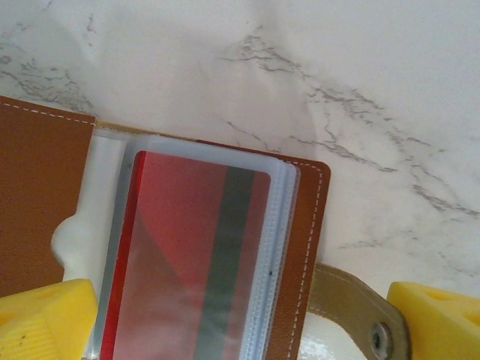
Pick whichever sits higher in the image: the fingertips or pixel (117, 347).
the fingertips
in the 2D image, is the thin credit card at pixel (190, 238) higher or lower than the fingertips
higher
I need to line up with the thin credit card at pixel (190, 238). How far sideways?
left: 1.9 centimeters
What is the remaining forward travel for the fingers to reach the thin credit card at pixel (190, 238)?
2.3 centimeters
